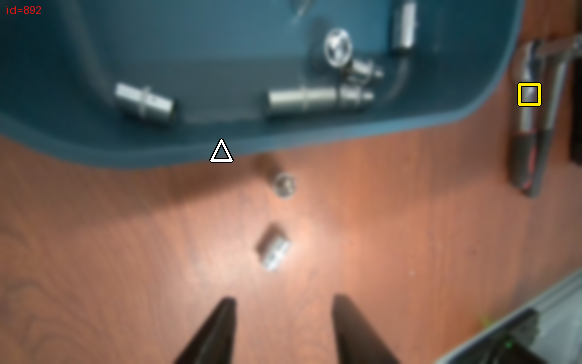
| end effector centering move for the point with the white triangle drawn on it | 26 mm to the left, 63 mm up. |
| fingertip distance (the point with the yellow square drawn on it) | 322 mm. |
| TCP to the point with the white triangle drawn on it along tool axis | 14 mm. |
